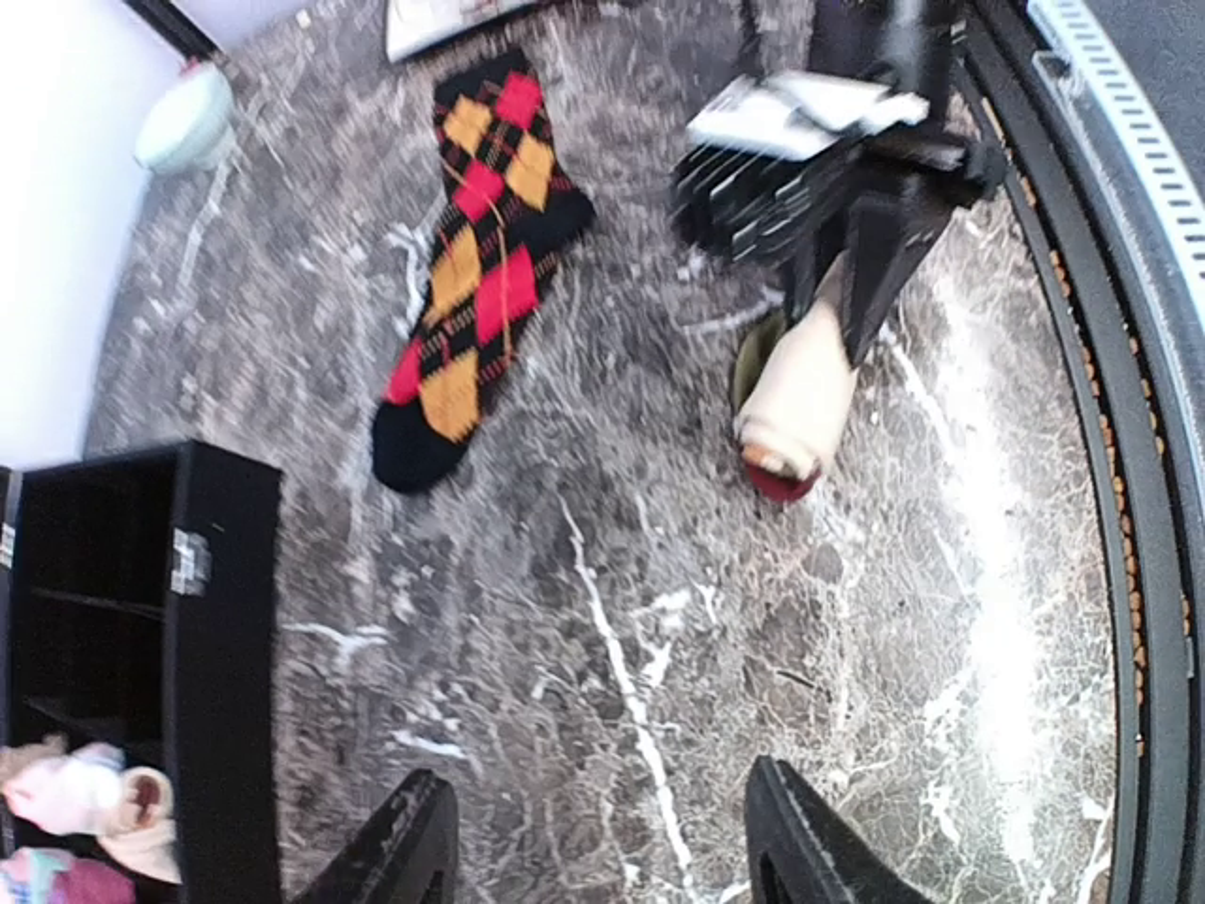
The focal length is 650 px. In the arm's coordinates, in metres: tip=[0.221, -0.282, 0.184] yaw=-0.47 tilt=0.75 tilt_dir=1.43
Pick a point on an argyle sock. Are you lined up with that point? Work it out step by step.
Argyle sock: pixel (513, 211)
Where the gripper would land if lowered vertically: (722, 693)
Gap right in the picture ~ -0.096 m
Gap up in the picture ~ 0.252 m
Picture right, in the arm's axes = (cos(yaw), sin(yaw)) = (cos(-0.47), sin(-0.47)) = (0.892, -0.453)
Picture up, in the arm's axes = (-sin(yaw), cos(yaw)) = (0.453, 0.892)
Move = gap right * picture right + gap up * picture up = -0.096 * (0.892, -0.453) + 0.252 * (0.453, 0.892) = (0.029, 0.268) m
Goal = tip + move = (0.221, -0.282) + (0.029, 0.268) = (0.250, -0.014) m
Length of the move = sqrt(0.029**2 + 0.268**2) = 0.270 m
Lined up (within 0.02 m)? 0.270 >= 0.02, so no
